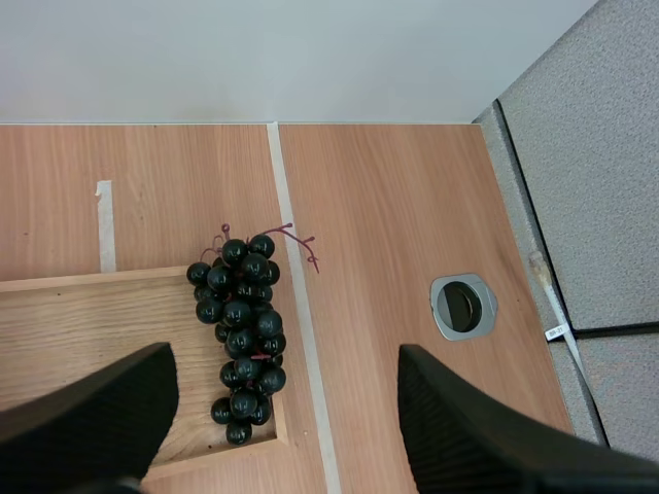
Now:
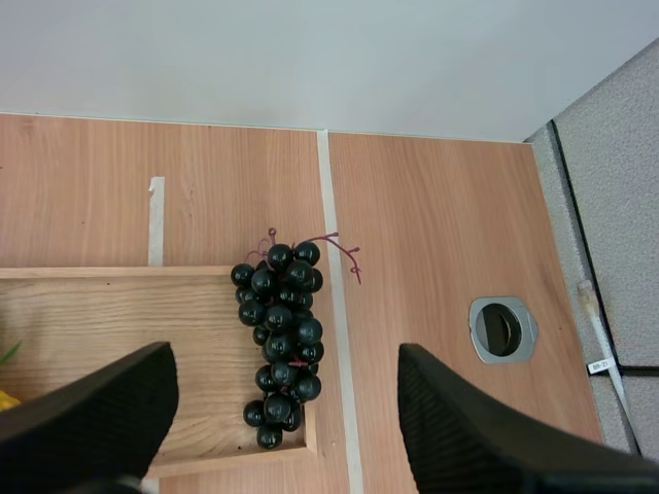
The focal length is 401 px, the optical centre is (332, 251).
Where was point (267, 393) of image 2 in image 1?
[233, 389]
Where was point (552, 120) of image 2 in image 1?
[497, 100]
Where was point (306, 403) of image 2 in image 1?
[273, 396]
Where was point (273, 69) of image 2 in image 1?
[213, 63]
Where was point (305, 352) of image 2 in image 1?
[267, 345]
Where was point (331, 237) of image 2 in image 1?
[285, 228]
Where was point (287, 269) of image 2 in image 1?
[242, 263]
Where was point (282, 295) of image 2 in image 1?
[240, 290]
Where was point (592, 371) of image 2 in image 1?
[549, 337]
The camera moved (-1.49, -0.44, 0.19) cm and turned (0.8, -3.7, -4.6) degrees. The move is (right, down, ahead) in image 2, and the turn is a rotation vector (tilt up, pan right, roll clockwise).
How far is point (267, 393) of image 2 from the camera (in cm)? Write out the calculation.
Same point in image 1: (233, 389)
Lens distortion: small
With the camera's turn undone = (233, 389) rotated by (-0.8, 3.7, 4.6) degrees = (249, 386)
Shift in x = 249 - 267 = -18 px
Pixels from centre = 249 - 332 = -83 px
Depth = (focal length * move right - pixels from centre * move ahead) / shift = (401 * (-1.49) - (-83) * 0.19) / (-18) = (-597.49 - (-15.77)) / (-18) = -581.72 / (-18) = 32.3 cm
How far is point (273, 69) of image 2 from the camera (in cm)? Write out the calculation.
Same point in image 1: (213, 63)
Lens distortion: small
With the camera's turn undone = (213, 63) rotated by (-0.8, 3.7, 4.6) degrees = (256, 65)
Shift in x = 256 - 273 = -17 px
Pixels from centre = 256 - 332 = -76 px
Depth = (focal length * move right - pixels from centre * move ahead) / shift = (401 * (-1.49) - (-76) * 0.19) / (-17) = (-597.49 - (-14.44)) / (-17) = -583.05 / (-17) = 34.3 cm
